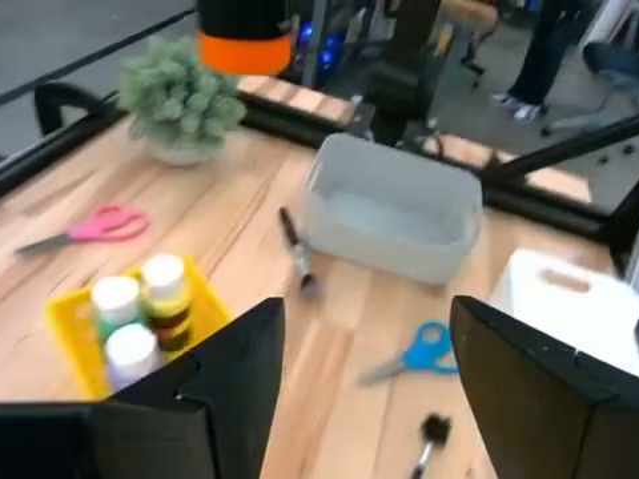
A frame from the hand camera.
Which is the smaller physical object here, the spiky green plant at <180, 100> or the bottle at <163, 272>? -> bottle
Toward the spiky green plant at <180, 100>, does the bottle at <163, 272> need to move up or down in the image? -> up
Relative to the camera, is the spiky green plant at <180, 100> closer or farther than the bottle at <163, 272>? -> farther
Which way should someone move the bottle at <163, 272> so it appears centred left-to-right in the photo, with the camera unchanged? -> right
